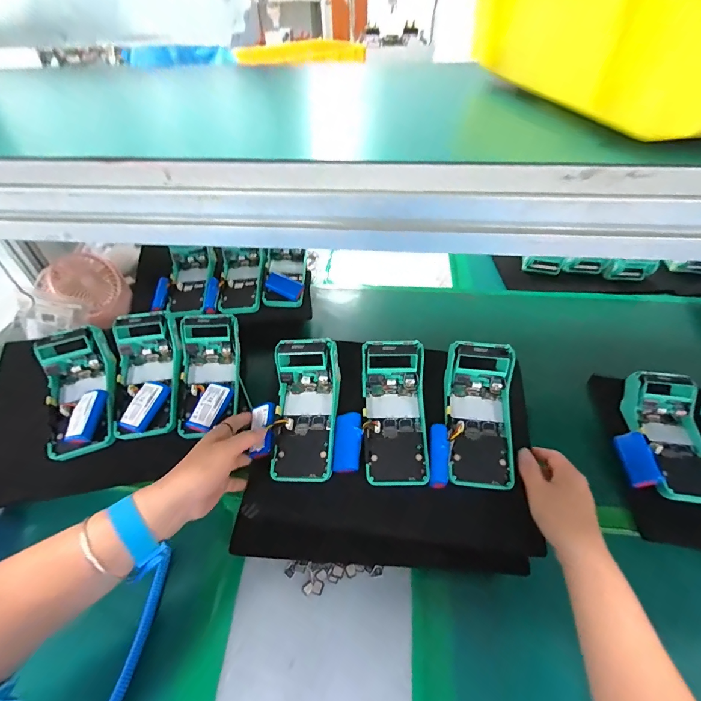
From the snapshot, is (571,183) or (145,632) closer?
(571,183)

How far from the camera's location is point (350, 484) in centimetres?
49.4

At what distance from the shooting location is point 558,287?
2.674 feet

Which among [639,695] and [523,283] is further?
[523,283]

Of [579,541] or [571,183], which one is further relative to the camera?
[579,541]

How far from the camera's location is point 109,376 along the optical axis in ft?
1.69

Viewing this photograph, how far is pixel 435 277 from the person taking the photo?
0.88m

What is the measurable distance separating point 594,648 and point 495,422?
0.723 ft

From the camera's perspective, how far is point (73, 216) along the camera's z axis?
0.871 ft

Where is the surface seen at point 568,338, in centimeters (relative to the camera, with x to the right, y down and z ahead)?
(46.4, -2.6, 77.4)

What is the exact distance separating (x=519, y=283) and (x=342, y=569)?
2.291 feet

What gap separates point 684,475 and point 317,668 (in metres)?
0.50

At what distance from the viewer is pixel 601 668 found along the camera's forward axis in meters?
0.29

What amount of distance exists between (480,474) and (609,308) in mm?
538

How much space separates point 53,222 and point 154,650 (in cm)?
43.3

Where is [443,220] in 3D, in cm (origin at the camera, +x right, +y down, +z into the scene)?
(6.2, -8.7, 24.3)

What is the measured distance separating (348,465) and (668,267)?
925 millimetres

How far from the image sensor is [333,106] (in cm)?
69.8

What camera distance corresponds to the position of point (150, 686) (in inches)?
14.48

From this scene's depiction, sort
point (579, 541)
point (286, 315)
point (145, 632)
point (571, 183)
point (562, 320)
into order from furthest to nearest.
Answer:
point (562, 320), point (286, 315), point (145, 632), point (579, 541), point (571, 183)

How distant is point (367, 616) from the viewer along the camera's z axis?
396mm

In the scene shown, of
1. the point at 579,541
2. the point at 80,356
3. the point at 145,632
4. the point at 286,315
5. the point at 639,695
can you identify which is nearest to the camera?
the point at 639,695

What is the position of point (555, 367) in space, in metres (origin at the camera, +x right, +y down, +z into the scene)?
(0.443, 0.037, 0.784)
